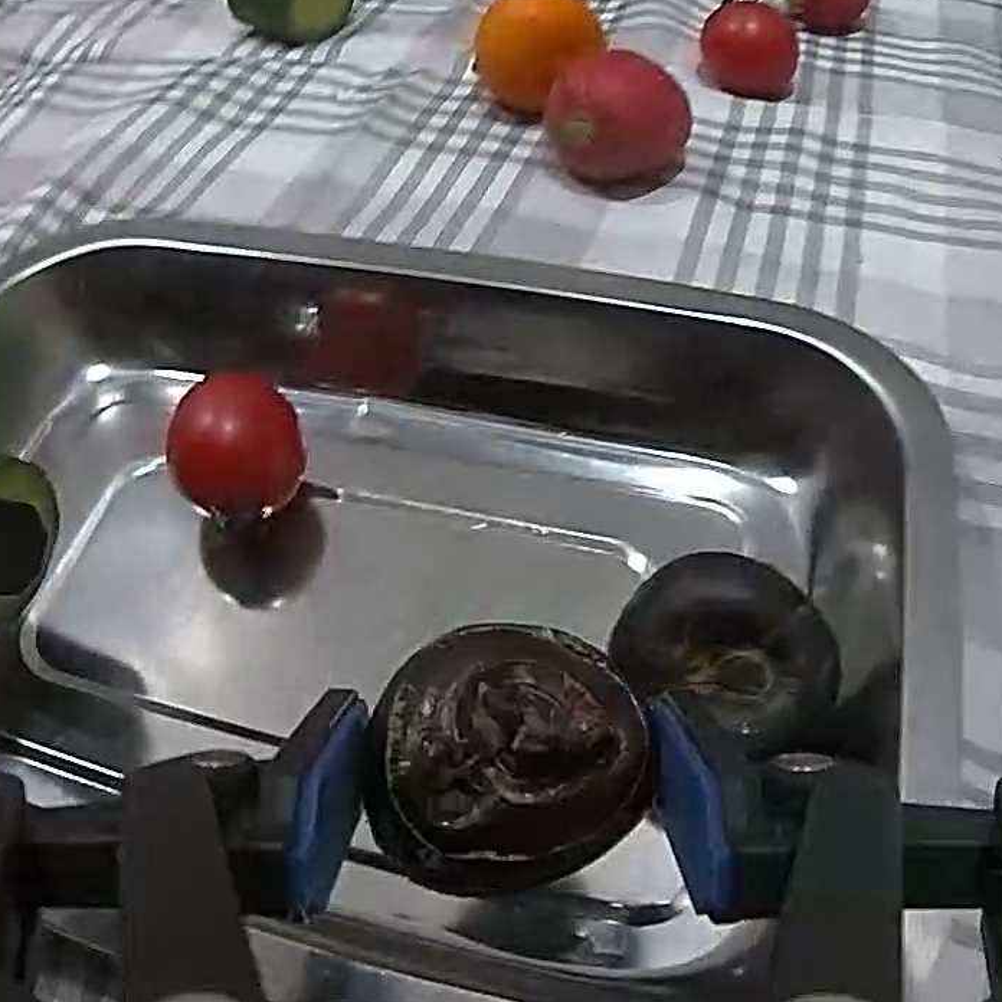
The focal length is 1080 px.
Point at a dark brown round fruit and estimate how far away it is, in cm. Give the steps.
Location: (510, 757)
Opposite edges: (509, 625), (509, 894)
Apparent span = 894 − 625 = 269 px
Actual span ≈ 3.4 cm
Depth = focal length × actual span / apparent span = 1080 × 3.4 / 269 = 13.7 cm
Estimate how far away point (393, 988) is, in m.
0.157
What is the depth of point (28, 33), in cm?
40.7
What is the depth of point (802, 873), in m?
0.075
